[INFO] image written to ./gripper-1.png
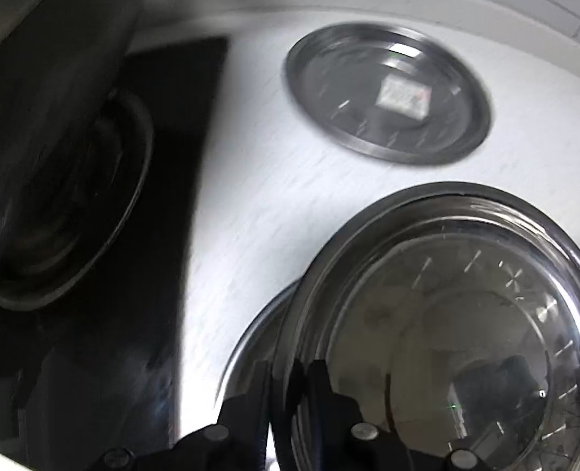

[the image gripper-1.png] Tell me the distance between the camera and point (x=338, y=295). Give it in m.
Approximately 0.134 metres.
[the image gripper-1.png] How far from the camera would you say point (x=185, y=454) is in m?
Maybe 0.060 metres.
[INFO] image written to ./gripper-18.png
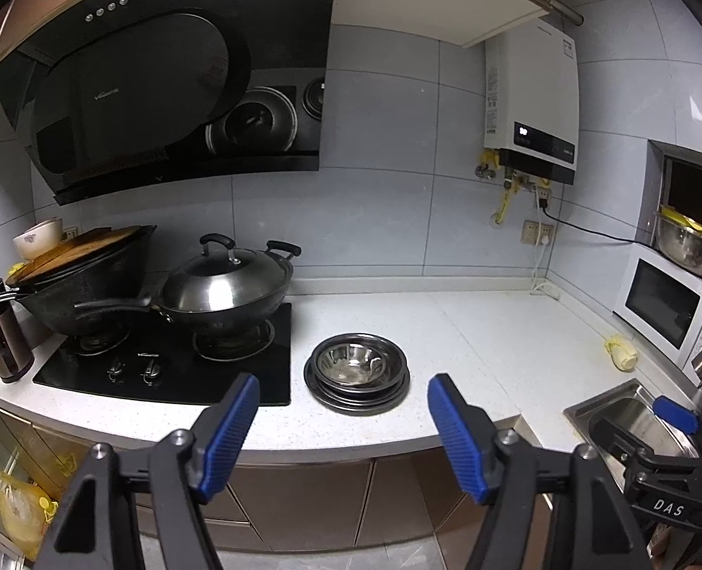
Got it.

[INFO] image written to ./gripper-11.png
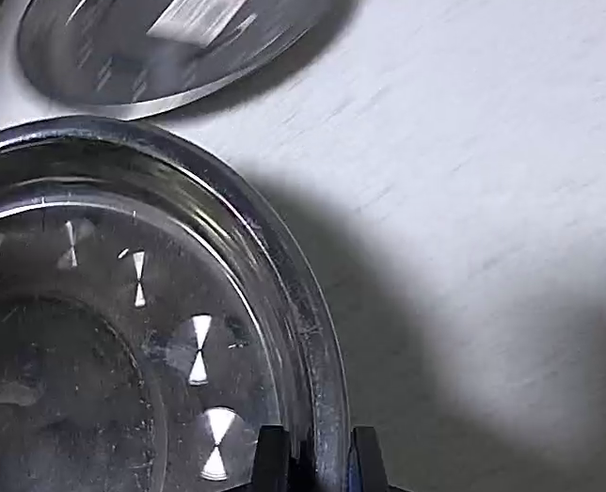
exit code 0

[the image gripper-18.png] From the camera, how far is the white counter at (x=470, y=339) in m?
Depth: 0.746 metres.
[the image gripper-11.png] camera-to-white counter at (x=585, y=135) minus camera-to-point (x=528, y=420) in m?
By about 0.035 metres.
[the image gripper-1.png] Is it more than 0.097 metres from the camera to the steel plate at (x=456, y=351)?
yes
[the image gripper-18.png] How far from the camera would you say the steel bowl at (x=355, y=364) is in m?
Approximately 0.604 metres.
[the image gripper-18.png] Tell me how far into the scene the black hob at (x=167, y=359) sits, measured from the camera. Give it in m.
Depth: 0.588 metres.
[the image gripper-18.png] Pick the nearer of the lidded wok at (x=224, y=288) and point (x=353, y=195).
The lidded wok at (x=224, y=288), I think.
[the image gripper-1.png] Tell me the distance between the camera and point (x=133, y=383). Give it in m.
Somewhere near 0.182 metres.
